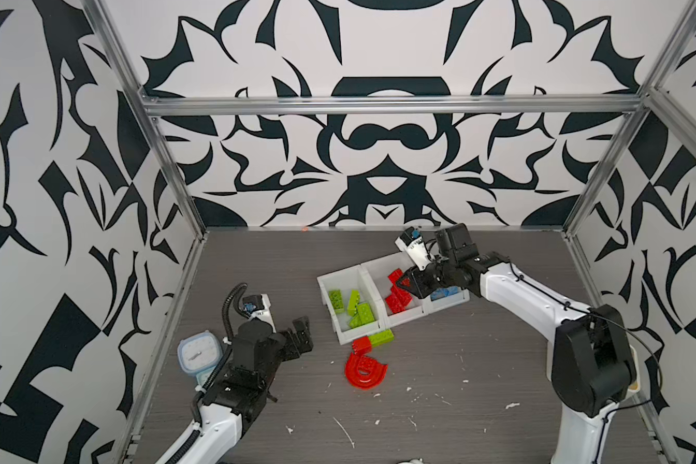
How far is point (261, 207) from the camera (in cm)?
122.7
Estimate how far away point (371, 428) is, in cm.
86.2
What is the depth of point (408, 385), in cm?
91.9
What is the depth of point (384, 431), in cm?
85.9
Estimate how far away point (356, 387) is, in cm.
90.7
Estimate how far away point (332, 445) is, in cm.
83.3
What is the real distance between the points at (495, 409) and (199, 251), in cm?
95.9
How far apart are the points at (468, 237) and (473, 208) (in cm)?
52.7
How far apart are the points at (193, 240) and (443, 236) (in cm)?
88.0
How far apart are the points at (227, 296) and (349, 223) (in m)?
0.73
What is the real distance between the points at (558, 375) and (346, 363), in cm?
51.1
